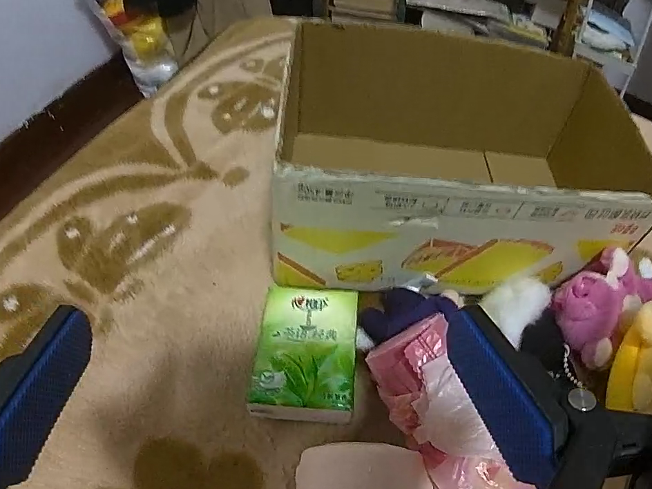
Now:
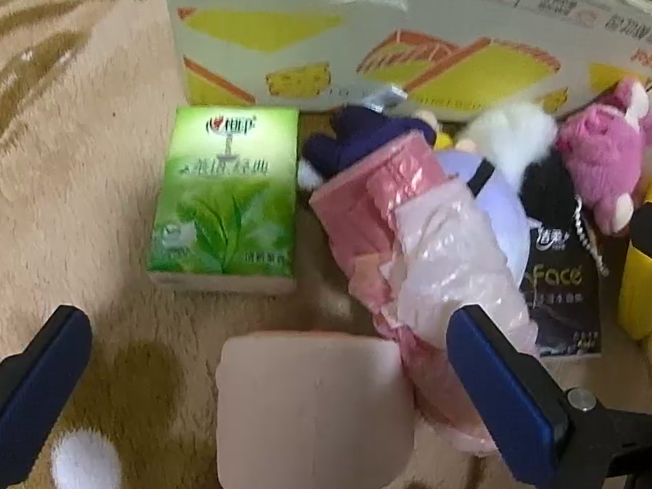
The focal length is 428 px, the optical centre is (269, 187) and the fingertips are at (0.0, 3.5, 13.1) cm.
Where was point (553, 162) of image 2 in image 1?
[547, 320]
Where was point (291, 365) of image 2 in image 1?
[351, 461]
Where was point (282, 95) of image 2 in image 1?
[346, 280]
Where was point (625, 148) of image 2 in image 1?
[602, 305]
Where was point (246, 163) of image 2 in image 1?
[321, 331]
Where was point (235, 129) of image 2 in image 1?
[313, 307]
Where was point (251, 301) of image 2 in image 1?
[319, 427]
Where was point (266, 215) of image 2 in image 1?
[335, 368]
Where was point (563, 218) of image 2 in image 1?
[554, 361]
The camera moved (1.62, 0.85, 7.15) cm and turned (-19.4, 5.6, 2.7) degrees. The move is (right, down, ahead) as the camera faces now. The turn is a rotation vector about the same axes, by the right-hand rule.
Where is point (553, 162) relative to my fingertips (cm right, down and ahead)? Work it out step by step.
In image 1: (547, 320)
Lens distortion: too large to triangulate
Depth by eye ~ 16.0 cm
Right of the camera ~ 12.7 cm
Down from the camera ~ -1.1 cm
Offset = (right, down, depth) - fingertips = (12.7, -1.1, 16.0) - (0.0, 3.5, 13.1) = (12.7, -4.6, 2.9) cm
Would closing now pinch that exact spot? no
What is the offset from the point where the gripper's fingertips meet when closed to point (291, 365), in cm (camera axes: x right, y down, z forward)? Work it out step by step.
In image 1: (351, 461)
Lens distortion: too large to triangulate
Depth by eye ~ 10.4 cm
Right of the camera ~ 0.6 cm
Down from the camera ~ 4.6 cm
Offset = (right, down, depth) - fingertips = (0.6, 4.6, 10.4) - (0.0, 3.5, 13.1) = (0.6, 1.1, -2.7) cm
Would closing now pinch that exact spot? maybe
